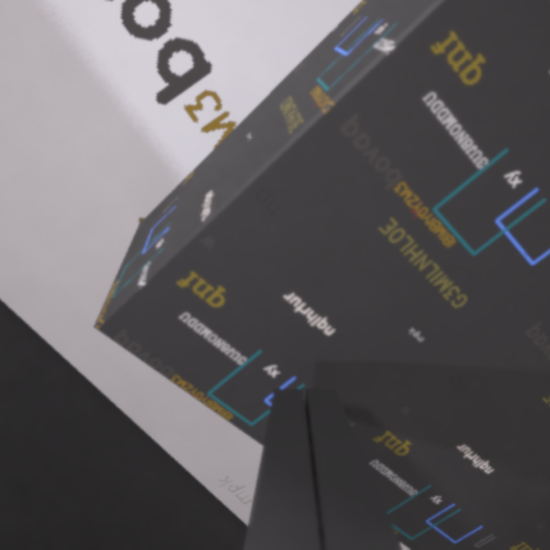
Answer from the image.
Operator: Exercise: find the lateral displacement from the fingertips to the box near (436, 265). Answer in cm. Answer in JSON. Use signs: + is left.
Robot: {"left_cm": -3.0}
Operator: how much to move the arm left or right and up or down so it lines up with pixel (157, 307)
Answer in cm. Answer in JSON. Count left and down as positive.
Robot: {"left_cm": 3.3, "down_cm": -2.2}
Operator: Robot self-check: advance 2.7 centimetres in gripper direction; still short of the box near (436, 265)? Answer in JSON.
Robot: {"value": false}
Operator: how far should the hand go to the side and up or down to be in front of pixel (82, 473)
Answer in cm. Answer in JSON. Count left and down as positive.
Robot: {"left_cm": 7.1, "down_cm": 6.1}
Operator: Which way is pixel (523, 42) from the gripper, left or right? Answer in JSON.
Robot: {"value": "right"}
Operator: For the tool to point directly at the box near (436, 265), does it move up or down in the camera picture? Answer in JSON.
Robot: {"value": "up"}
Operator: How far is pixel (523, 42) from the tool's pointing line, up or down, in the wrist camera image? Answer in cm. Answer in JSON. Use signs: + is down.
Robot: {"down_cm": -7.7}
